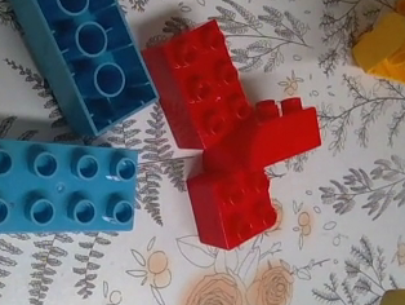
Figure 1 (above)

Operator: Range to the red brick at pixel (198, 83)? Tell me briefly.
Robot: Estimated at 8.2 in.
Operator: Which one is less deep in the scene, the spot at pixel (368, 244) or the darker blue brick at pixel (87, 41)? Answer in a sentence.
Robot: That's the darker blue brick at pixel (87, 41).
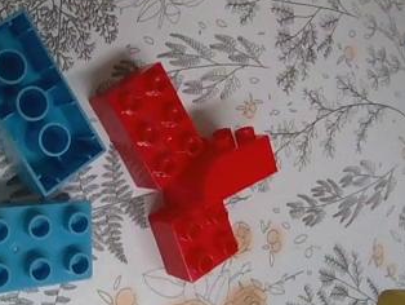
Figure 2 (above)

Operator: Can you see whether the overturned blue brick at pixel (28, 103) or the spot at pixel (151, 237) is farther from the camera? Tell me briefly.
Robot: The spot at pixel (151, 237).
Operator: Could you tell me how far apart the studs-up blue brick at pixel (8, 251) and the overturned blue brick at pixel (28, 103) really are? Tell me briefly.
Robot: Roughly 2.2 in.
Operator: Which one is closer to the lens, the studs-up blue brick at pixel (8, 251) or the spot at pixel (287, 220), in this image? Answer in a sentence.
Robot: The closer one is the studs-up blue brick at pixel (8, 251).
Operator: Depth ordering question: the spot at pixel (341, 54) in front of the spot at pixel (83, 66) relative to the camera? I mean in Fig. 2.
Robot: Nope.
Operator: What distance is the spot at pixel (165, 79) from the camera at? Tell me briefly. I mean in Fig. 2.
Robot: Somewhere near 8.7 in.
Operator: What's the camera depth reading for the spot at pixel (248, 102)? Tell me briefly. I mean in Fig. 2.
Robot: Looks like 11.1 in.
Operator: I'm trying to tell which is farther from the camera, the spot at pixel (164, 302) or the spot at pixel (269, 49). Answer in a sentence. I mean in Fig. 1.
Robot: That's the spot at pixel (269, 49).
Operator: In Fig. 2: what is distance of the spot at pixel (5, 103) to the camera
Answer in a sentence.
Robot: The depth is 7.2 in.
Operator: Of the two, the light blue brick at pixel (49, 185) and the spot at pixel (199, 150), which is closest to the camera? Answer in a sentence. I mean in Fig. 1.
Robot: The light blue brick at pixel (49, 185) is nearer the lens.
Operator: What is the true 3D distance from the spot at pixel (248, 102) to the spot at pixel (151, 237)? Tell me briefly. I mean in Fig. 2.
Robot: 3.6 in or so.
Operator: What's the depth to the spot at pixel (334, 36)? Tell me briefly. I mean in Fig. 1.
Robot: Estimated at 11.9 in.
